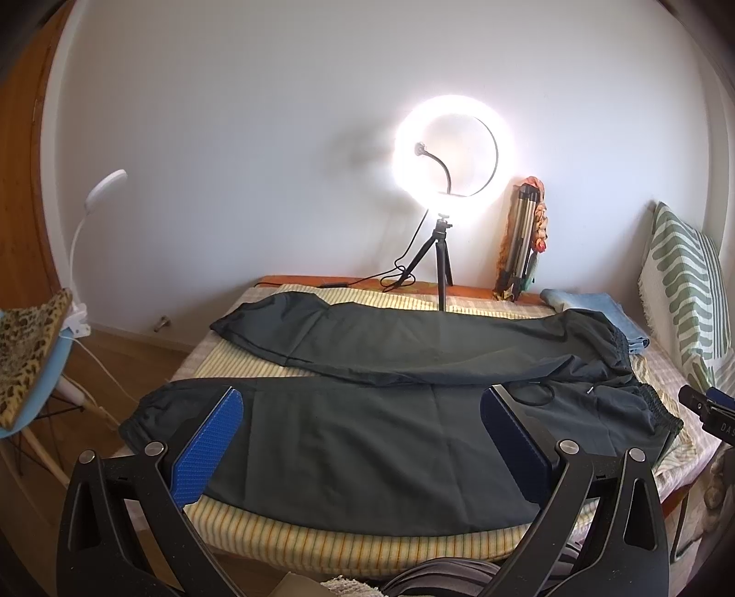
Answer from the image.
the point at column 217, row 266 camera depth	77 centimetres
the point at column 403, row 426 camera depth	32 centimetres
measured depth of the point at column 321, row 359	44 centimetres
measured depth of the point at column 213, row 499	22 centimetres
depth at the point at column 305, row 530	20 centimetres
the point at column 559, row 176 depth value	55 centimetres
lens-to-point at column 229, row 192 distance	66 centimetres
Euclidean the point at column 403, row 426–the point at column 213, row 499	24 centimetres
